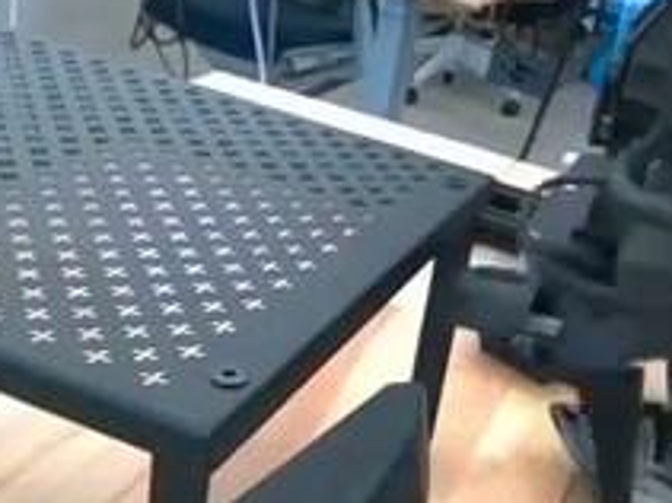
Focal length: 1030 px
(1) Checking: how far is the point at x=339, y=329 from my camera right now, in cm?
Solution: About 30.5 cm.
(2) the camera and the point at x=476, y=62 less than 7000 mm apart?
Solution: Yes.
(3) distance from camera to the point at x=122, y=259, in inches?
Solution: About 12.3 in.
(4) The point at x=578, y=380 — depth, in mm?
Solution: About 358 mm.
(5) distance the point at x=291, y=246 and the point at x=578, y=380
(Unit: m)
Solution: About 0.112 m.
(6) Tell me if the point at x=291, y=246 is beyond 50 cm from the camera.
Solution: No.
